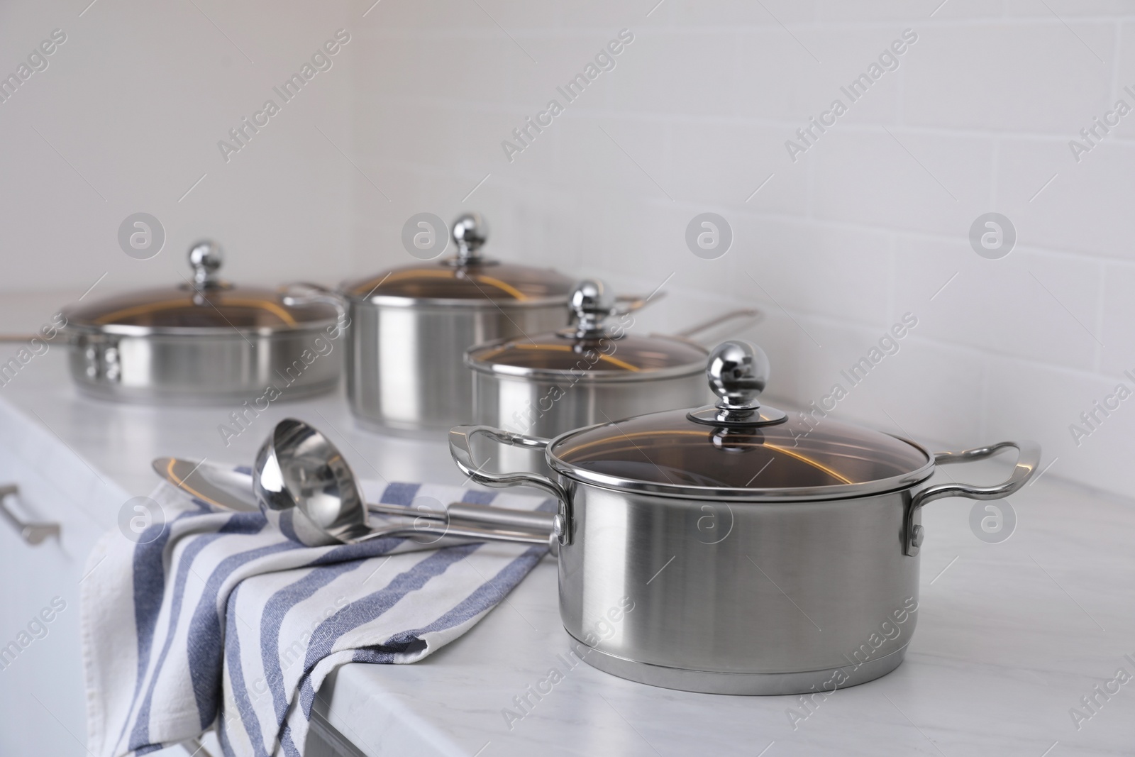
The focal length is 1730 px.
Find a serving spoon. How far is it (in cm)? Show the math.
Location: (243, 499)
Endpoints: (154, 471), (550, 526)
Size in the image = sqrt((550 - 154)^2 + (526 - 471)^2) = 400 px
Physical size: about 25.7 cm
Distance from the camera = focal length * physical size / size in the image = 1730 * 25.7 / 400 = 111.2 cm
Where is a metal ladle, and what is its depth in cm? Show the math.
Location: (340, 506)
Endpoints: (252, 472), (552, 543)
Size in the image = sqrt((552 - 252)^2 + (543 - 472)^2) = 308 px
Physical size: about 18.5 cm
Distance from the camera = focal length * physical size / size in the image = 1730 * 18.5 / 308 = 103.9 cm
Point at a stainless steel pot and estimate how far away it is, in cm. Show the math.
Location: (740, 537)
Endpoints: (459, 465), (1013, 492)
Size in the image = sqrt((1013 - 459)^2 + (492 - 465)^2) = 555 px
Physical size: about 27.3 cm
Distance from the camera = focal length * physical size / size in the image = 1730 * 27.3 / 555 = 85.1 cm
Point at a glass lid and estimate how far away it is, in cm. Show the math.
Location: (739, 448)
Endpoints: (555, 440), (930, 454)
Size in the image = sqrt((930 - 555)^2 + (454 - 440)^2) = 375 px
Physical size: about 18.9 cm
Distance from the camera = focal length * physical size / size in the image = 1730 * 18.9 / 375 = 87.2 cm
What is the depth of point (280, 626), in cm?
93.2
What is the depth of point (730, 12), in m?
1.473
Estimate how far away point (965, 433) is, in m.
1.302
